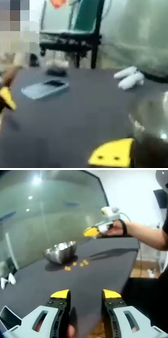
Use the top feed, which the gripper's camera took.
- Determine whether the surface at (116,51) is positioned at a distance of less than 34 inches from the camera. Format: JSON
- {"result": false}
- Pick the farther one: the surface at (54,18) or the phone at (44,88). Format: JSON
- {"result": "surface at (54,18)"}
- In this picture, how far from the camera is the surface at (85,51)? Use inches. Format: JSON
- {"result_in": 71.2}
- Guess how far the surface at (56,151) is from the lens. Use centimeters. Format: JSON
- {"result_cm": 27.4}
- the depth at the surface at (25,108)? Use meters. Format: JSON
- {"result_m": 0.408}
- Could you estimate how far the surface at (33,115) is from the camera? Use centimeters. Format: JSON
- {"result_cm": 38.1}
